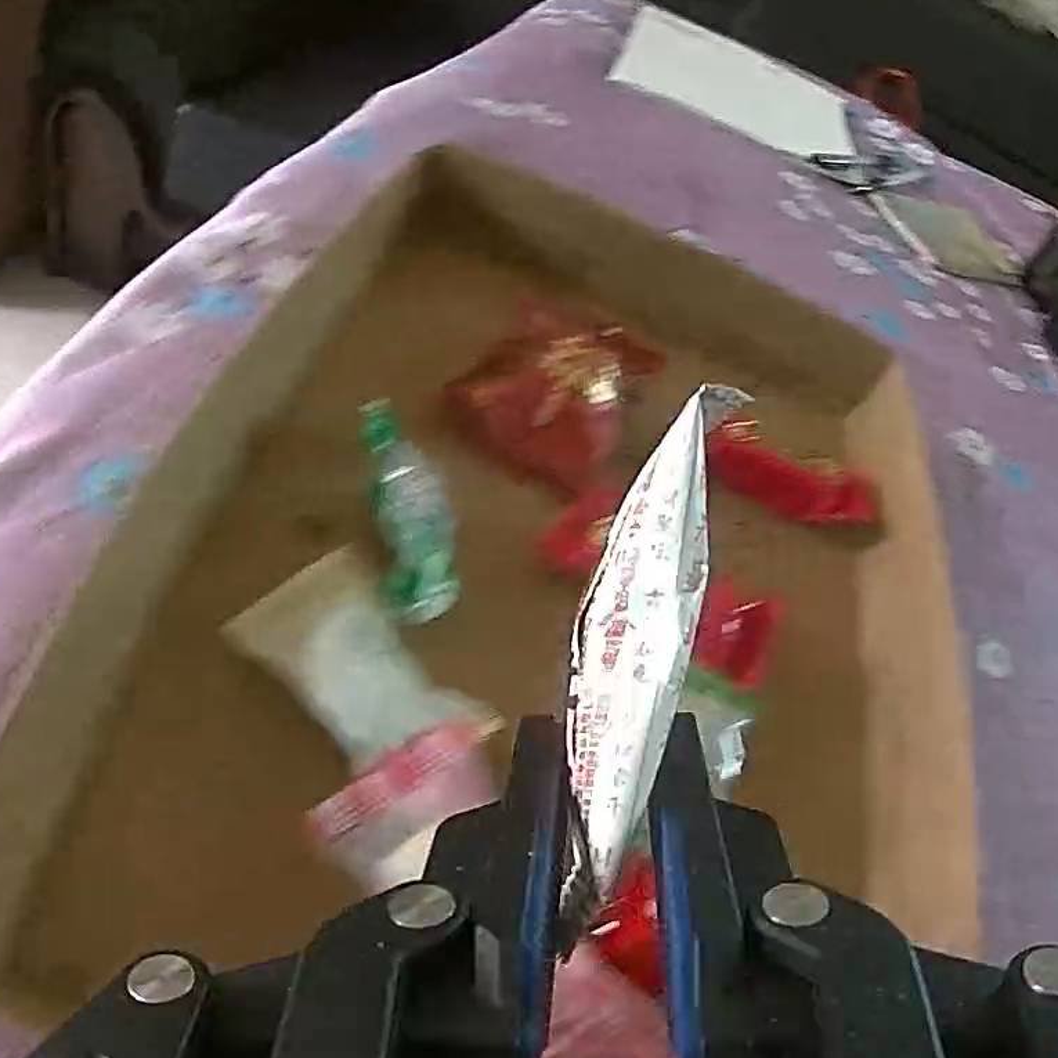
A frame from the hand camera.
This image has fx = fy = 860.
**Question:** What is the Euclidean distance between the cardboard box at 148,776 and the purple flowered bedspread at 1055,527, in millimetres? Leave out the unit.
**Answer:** 377

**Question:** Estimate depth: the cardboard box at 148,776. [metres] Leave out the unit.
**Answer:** 0.157

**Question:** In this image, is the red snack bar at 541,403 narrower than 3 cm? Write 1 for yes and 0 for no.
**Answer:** 0

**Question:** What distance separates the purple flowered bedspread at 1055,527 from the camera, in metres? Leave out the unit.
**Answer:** 0.365

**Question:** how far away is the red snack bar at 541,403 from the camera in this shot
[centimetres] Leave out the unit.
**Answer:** 25.1

